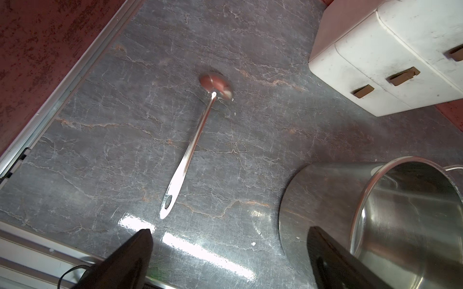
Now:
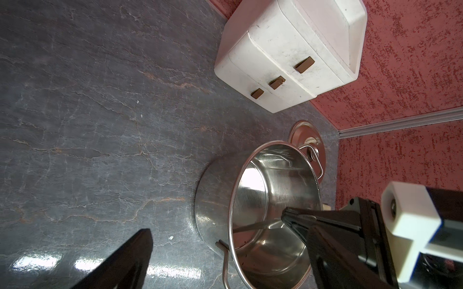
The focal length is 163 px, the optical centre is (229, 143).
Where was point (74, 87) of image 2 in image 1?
[184, 85]
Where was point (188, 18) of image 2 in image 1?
[284, 9]
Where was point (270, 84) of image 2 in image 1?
[389, 78]
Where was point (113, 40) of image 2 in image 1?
[216, 39]
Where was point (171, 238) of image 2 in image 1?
[253, 244]
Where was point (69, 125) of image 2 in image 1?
[178, 120]
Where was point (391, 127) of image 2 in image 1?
out of view
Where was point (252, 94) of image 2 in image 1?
[354, 92]
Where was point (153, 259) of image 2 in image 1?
[236, 261]
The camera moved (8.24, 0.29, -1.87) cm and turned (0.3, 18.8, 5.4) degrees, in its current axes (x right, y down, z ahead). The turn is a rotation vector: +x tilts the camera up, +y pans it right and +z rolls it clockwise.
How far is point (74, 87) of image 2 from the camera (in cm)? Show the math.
Match in image 1: (184, 85)
Lens distortion: small
Corrected for the turn = (184, 85) rotated by (-0.3, -18.8, -5.4) degrees = (112, 84)
Disparity in x = 112 - 74 = 38 px
Pixels from centre = 112 - 229 = -117 px
Depth = (focal length * move right - pixels from centre * move ahead) / disparity = (163 * 8.24 - (-117) * (-1.87)) / 38 = (1343.12 - 218.79) / 38 = 1124.33 / 38 = 29.6 cm
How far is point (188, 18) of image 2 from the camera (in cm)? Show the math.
Match in image 1: (284, 9)
Lens distortion: small, but non-square pixels can throw off triangulation
Depth ~ 44.3 cm
